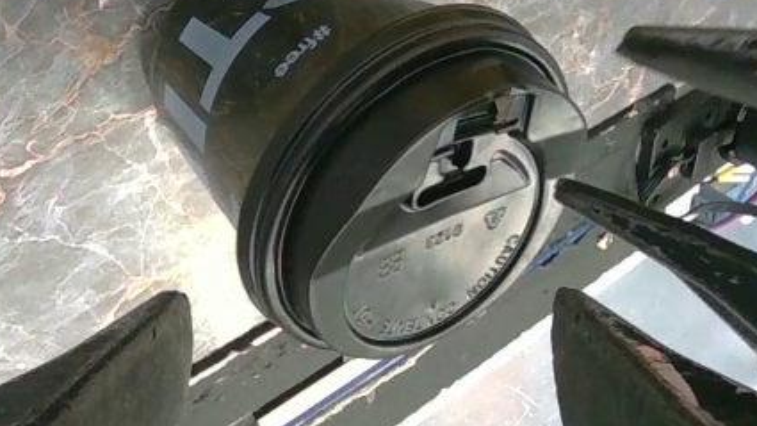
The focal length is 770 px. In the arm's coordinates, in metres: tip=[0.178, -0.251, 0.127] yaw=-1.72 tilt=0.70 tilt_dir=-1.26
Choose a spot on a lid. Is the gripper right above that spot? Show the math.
Lid: at (419, 202)
Where the gripper would land: (329, 266)
Offset right in the picture: about 0.023 m
Offset up in the picture: about 0.007 m
Picture right, in the arm's axes = (cos(yaw), sin(yaw)) = (cos(-1.72), sin(-1.72)) = (-0.149, -0.989)
Picture up, in the arm's axes = (-sin(yaw), cos(yaw)) = (0.989, -0.149)
Move = offset right * picture right + offset up * picture up = 0.023 * (-0.149, -0.989) + 0.007 * (0.989, -0.149) = (0.003, -0.024) m
New position = tip + move = (0.178, -0.251) + (0.003, -0.024) = (0.181, -0.275) m
Length of the move = sqrt(0.003^2 + (-0.024)^2) = 0.024 m
Lined up (within 0.02 m)? 0.024 >= 0.02, so no
